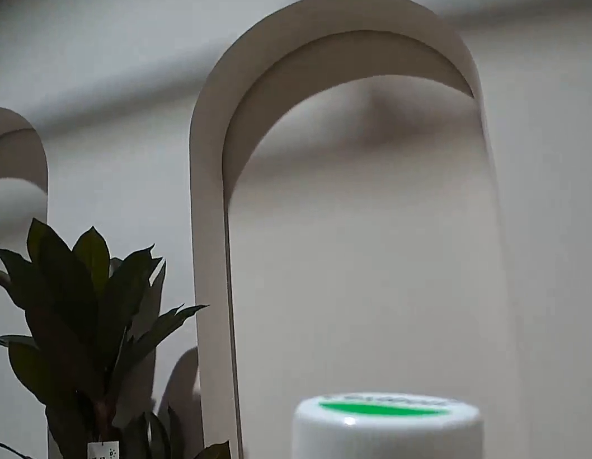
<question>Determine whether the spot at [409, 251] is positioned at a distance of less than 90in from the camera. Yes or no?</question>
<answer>yes</answer>
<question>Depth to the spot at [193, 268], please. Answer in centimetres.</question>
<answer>I'd say 147.8cm.</answer>
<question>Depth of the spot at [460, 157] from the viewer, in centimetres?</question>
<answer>151.4cm, roughly.</answer>
